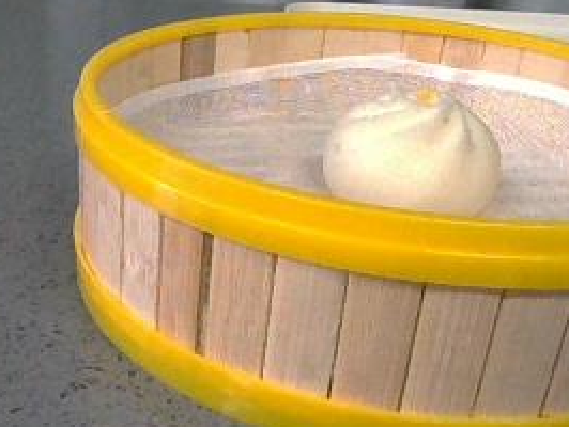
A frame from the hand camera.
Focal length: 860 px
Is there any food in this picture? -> Yes, there is.
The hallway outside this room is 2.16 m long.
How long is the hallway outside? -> 2.16 m
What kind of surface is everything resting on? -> It is a grey, speckled surface, like a countertop.
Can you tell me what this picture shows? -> A pale pleated bun sits on a white mesh liner inside a round wooden steamer basket with yellow rims, on a grey speckled surface.
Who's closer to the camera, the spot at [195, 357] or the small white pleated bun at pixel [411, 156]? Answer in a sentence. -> Between the spot at [195, 357] and the small white pleated bun at pixel [411, 156], the one more in the foreground is the spot at [195, 357].
